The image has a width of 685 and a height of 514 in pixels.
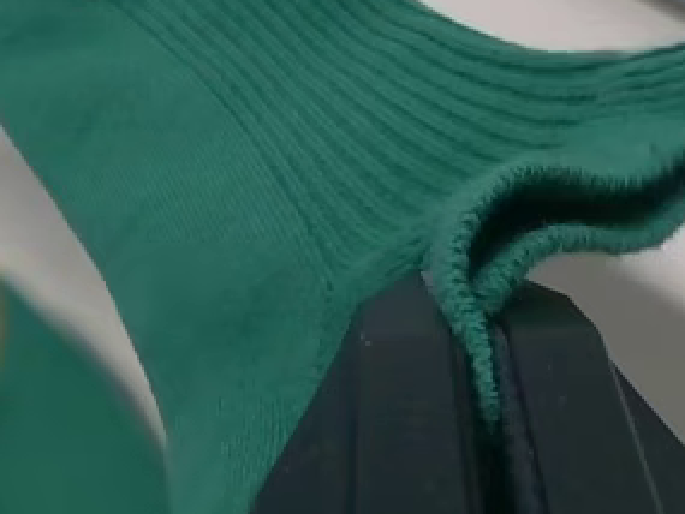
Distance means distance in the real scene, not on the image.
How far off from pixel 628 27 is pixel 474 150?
0.145 m

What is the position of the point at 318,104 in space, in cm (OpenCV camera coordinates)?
(-0.4, -2.6, 16.1)

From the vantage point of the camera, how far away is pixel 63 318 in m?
0.261

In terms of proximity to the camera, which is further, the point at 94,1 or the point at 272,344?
the point at 94,1

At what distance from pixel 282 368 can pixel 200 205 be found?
0.043 meters

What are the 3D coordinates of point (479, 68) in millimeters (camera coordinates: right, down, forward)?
(20, -28, 136)

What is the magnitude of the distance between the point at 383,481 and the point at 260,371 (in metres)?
0.079

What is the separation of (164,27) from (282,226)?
0.065 metres

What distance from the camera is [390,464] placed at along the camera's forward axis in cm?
6.4

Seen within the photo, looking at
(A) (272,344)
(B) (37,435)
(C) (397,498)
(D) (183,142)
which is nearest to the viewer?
(C) (397,498)

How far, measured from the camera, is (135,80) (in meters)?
0.191

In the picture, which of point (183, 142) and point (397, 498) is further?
point (183, 142)

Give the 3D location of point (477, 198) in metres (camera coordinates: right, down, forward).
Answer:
(0.012, -0.005, 0.086)

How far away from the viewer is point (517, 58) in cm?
12.9

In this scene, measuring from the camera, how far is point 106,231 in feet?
0.598

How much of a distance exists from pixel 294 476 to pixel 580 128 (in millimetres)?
65

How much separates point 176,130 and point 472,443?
0.128m

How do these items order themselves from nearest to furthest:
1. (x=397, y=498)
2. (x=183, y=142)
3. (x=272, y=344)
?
(x=397, y=498) → (x=272, y=344) → (x=183, y=142)

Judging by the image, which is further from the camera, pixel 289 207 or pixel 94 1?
pixel 94 1

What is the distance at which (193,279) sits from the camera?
161 mm

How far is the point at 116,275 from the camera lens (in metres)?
0.176

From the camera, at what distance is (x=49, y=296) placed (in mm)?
269

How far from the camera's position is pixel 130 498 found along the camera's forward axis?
0.212 m
